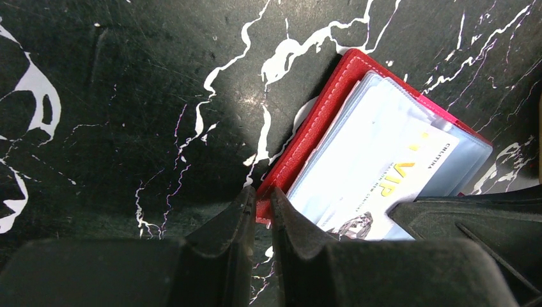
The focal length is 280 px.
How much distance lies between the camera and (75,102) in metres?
0.098

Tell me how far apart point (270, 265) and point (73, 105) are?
155mm

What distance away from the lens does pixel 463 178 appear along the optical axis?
192mm

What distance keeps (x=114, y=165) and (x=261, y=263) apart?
0.119m

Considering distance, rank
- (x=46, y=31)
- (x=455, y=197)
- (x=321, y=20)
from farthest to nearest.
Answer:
(x=455, y=197), (x=321, y=20), (x=46, y=31)

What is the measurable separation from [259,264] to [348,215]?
70mm

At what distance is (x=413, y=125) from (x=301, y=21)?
8.3cm

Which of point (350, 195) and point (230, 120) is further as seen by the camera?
point (350, 195)

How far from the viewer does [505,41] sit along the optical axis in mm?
150

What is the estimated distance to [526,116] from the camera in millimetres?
199

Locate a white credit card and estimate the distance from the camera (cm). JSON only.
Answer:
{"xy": [377, 186], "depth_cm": 16.3}

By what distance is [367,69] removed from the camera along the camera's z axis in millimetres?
126

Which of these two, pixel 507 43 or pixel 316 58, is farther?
pixel 507 43

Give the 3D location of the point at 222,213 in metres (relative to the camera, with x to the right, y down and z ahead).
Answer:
(-0.016, 0.021, 0.100)

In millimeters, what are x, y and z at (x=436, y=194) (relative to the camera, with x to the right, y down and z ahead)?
(118, 26, 189)

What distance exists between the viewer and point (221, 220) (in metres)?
0.093

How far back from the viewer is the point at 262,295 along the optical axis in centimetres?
21.5

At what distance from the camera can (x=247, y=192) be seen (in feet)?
0.417
